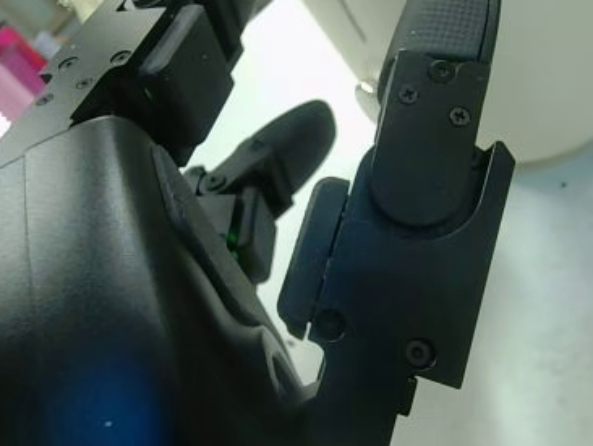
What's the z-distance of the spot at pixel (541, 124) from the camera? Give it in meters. 0.156 m
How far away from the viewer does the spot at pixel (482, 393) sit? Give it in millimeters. 138 mm
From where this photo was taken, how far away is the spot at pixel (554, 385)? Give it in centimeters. 12.6 cm
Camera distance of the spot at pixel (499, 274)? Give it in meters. 0.157 m
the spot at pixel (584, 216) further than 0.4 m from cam No
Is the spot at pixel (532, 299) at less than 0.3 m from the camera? Yes
